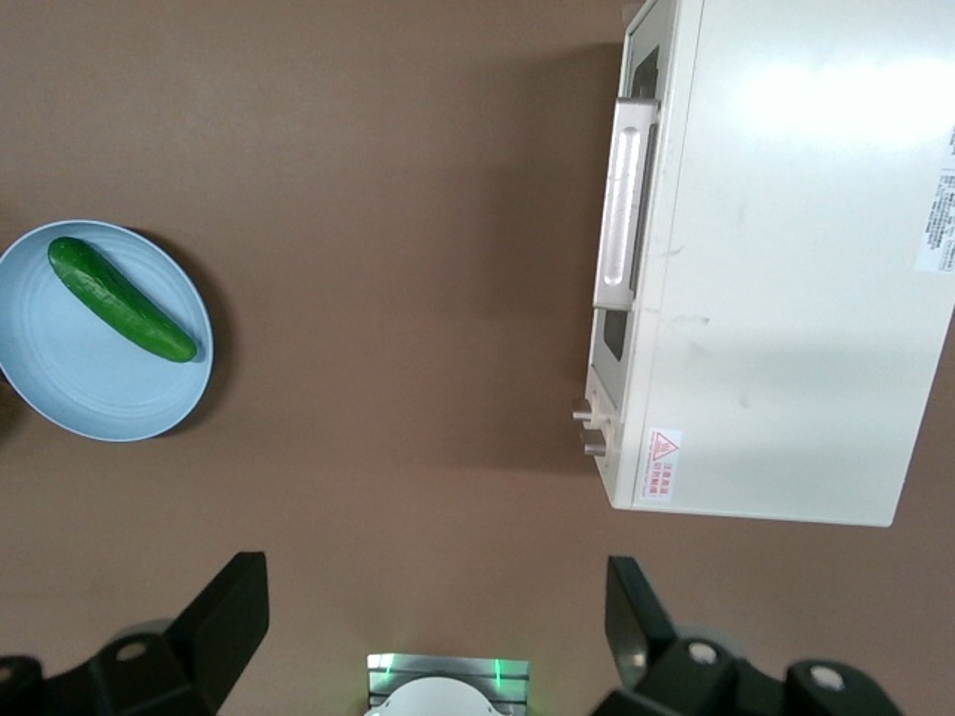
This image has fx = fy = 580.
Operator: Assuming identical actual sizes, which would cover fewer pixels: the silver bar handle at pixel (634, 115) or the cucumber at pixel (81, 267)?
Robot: the cucumber
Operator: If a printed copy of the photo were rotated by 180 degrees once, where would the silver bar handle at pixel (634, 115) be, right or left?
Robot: left
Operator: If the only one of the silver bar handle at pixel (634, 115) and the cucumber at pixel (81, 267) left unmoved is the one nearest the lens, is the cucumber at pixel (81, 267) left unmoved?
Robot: no
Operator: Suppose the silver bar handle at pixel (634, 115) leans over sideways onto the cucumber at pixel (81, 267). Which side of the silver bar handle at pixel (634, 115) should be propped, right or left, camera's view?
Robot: left
